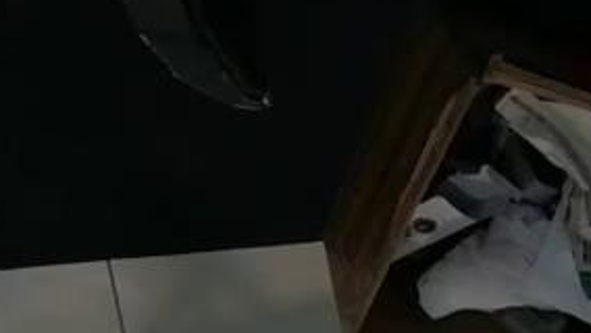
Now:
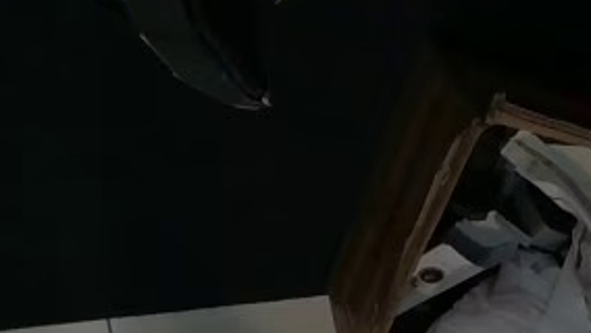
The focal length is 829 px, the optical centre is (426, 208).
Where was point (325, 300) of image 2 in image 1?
[320, 247]
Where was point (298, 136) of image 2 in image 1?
[297, 87]
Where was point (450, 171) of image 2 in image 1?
[446, 128]
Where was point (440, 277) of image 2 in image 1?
[432, 228]
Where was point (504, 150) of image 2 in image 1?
[499, 106]
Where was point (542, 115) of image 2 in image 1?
[537, 75]
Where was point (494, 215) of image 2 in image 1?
[487, 169]
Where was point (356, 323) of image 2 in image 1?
[351, 270]
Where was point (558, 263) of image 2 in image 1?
[548, 216]
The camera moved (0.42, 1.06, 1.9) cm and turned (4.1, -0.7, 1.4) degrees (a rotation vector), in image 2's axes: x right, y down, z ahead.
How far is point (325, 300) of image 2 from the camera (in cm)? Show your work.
Match in image 1: (320, 247)
Lens distortion: small
With the camera's turn undone = (320, 247) rotated by (-4.1, 0.7, -1.4) degrees = (331, 309)
Shift in y = 309 - 300 = 9 px, too small to triangulate
Depth by eye ≈ 81.1 cm
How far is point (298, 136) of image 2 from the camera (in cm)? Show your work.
Match in image 1: (297, 87)
Lens distortion: small
With the camera's turn undone = (297, 87) rotated by (-4.1, 0.7, -1.4) degrees = (306, 150)
Shift in y = 150 - 136 = 14 px
Pixels from centre = 150 - 208 = -58 px
Depth = (focal length * move down - pixels from centre * move ahead) / shift = (829 * 1.06 - (-58) * 1.9) / 14 = (878.74 - (-110.2)) / 14 = 988.94 / 14 = 70.6 cm
